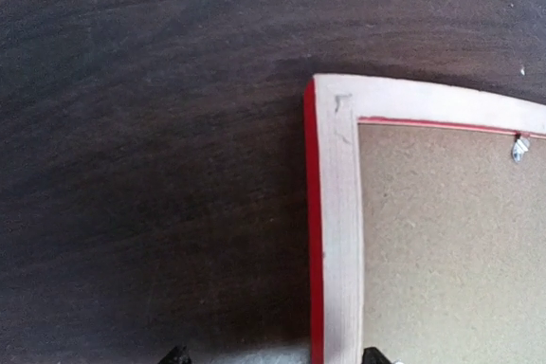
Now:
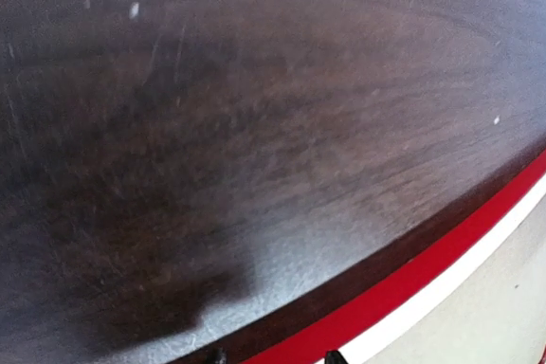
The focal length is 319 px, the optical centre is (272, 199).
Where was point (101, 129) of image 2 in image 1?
[145, 42]
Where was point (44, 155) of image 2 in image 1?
[103, 58]
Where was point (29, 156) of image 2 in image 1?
[93, 58]
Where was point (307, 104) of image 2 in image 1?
[302, 30]
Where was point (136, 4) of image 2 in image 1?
out of view
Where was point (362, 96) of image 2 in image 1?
[355, 27]
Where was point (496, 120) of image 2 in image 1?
[522, 72]
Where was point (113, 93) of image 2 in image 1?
[156, 21]
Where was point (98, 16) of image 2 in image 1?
out of view
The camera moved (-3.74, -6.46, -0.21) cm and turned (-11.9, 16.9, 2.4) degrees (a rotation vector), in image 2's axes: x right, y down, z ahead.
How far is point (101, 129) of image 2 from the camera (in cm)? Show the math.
Match in image 1: (145, 42)
Lens distortion: too large to triangulate
Depth ≈ 8.3 cm
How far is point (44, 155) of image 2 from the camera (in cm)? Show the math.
Match in image 1: (103, 58)
Lens distortion: too large to triangulate
Depth ≈ 7.7 cm
